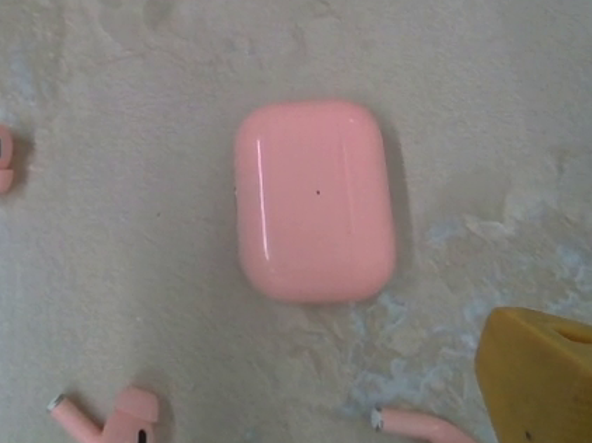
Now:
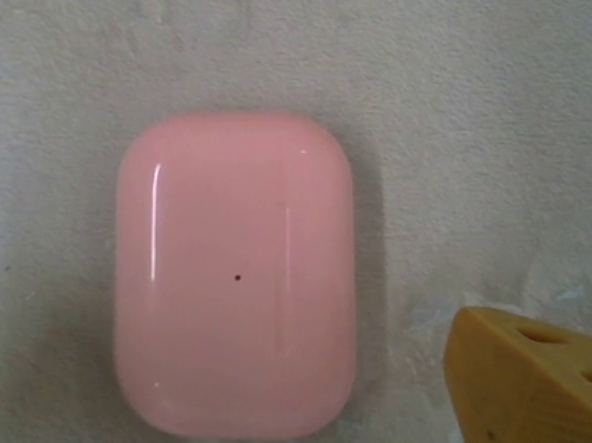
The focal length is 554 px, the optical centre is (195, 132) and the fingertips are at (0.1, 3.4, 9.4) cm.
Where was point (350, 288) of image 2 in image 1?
[388, 207]
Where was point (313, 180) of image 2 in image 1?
[358, 134]
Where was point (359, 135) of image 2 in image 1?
[383, 117]
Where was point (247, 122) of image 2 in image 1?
[313, 105]
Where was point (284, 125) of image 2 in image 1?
[337, 106]
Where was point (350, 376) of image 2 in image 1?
[393, 261]
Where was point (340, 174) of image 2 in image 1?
[376, 135]
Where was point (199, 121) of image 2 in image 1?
[282, 107]
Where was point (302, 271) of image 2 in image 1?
[358, 191]
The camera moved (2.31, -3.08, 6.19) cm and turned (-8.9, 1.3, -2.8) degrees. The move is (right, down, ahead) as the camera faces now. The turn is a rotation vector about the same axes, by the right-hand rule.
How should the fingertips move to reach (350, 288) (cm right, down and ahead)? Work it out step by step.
In image 1: (388, 207)
Lens distortion: small
Corrected for the turn = (388, 207) rotated by (8.9, -1.3, 2.8) degrees = (370, 129)
Disparity in y = 129 - 288 = -159 px
Pixels from centre = 129 - 132 = -3 px
Depth = (focal length × move down - pixels from centre × move ahead) / disparity = (554 × (-3.08) - (-3) × 6.19) / (-159) = (-1706.32 - (-18.57)) / (-159) = -1687.75 / (-159) = 10.6 cm
Right of the camera = (x - centre x) × depth / focal length = (350 - 195) × 10.6 / 554 = 3.0 cm
Down from the camera = (y - centre y) × depth / focal length = (288 - 132) × 10.6 / 554 = 3.0 cm
From the fingertips = (right, down, depth) - fingertips = (3.0, 3.0, 10.6) - (0.1, 3.4, 9.4) = (2.9, -0.4, 1.2) cm
Between the fingers? maybe
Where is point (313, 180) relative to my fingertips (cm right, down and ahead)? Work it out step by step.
In image 1: (358, 134)
Lens distortion: small
Corrected for the turn = (358, 134) rotated by (8.9, -1.3, 2.8) degrees = (348, 55)
Disparity in y = 55 - 180 = -125 px
Pixels from centre = 55 - 132 = -77 px
Depth = (focal length × move down - pixels from centre × move ahead) / disparity = (554 × (-3.08) - (-77) × 6.19) / (-125) = (-1706.32 - (-476.63)) / (-125) = -1229.69 / (-125) = 9.8 cm
Right of the camera = (x - centre x) × depth / focal length = (313 - 195) × 9.8 / 554 = 2.1 cm
Down from the camera = (y - centre y) × depth / focal length = (180 - 132) × 9.8 / 554 = 0.8 cm
From the fingertips = (right, down, depth) - fingertips = (2.1, 0.8, 9.8) - (0.1, 3.4, 9.4) = (2.0, -2.6, 0.4) cm
Between the fingers? no
